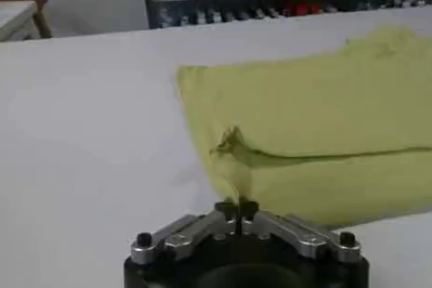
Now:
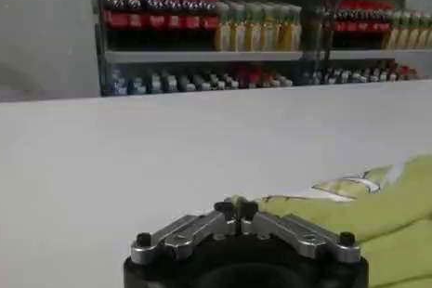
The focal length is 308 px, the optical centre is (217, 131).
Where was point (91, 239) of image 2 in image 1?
[127, 129]
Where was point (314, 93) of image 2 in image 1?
[346, 20]
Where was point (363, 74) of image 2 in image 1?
[429, 2]
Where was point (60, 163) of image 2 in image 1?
[108, 81]
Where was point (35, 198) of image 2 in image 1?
[90, 103]
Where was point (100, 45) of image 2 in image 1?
out of view
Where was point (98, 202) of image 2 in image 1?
[134, 106]
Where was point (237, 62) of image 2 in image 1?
out of view
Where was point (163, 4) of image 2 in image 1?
out of view
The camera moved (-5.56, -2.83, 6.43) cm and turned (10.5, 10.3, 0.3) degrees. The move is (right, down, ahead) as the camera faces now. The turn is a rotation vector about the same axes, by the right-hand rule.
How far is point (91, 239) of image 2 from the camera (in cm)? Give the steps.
In image 1: (127, 129)
Lens distortion: small
Without the rotation = (127, 129) rotated by (-10.5, -10.3, -0.3) degrees = (61, 189)
Parallax in y = 189 - 239 = -50 px
Pixels from centre = 189 - 131 = 58 px
Depth = (focal length * move down - pixels from centre * move ahead) / parallax = (308 * (-2.83) - 58 * 6.43) / (-50) = (-871.64 - 372.94) / (-50) = -1244.58 / (-50) = 24.9 cm
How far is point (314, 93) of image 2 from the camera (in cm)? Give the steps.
In image 1: (346, 20)
Lens distortion: small
Without the rotation = (346, 20) rotated by (-10.5, -10.3, -0.3) degrees = (280, 84)
Parallax in x = 280 - 314 = -34 px
Pixels from centre = 280 - 217 = 63 px
Depth = (focal length * move right - pixels from centre * move ahead) / parallax = (308 * (-5.56) - 63 * 6.43) / (-34) = (-1712.48 - 405.09) / (-34) = -2117.57 / (-34) = 62.3 cm
